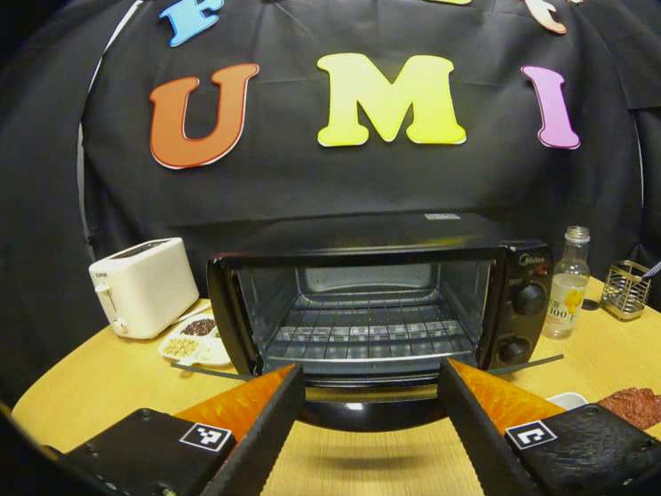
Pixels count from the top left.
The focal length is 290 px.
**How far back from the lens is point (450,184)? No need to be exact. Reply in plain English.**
Close to 22 inches.

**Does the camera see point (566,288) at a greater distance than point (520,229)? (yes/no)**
no

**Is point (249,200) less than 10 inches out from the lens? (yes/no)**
no

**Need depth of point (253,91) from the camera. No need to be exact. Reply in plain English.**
It's roughly 22 inches from the lens.

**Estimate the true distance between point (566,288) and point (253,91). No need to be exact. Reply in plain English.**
The distance is about 29 inches.

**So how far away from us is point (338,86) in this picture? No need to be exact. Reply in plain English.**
Roughly 22 inches from the viewpoint.

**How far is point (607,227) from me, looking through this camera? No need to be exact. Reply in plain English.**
I'd say 21 inches.

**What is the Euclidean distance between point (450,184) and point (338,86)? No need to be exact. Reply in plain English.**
Straight line: 14 inches.

